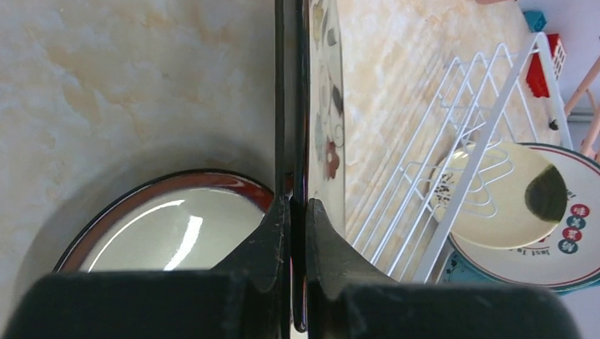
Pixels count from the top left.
point-to-point distance the spot at [183, 90]–the spot at [516, 215] (m): 0.40
point-to-point distance the spot at [147, 265]–the spot at [591, 77] (m): 0.72
point-to-point distance the spot at [517, 333]–the spot at [491, 242] (m): 0.44
